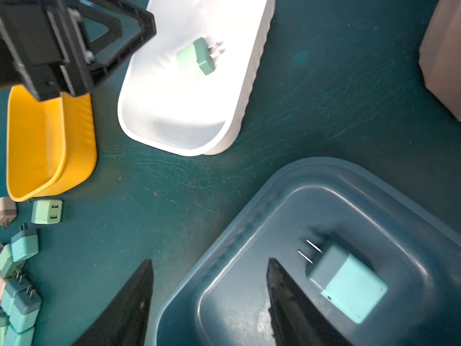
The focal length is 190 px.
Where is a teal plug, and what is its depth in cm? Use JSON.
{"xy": [348, 287], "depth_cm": 16.3}
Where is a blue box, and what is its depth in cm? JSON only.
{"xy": [257, 277], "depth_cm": 21.7}
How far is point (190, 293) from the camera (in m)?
0.224
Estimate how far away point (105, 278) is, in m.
0.305
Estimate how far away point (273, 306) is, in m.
0.086
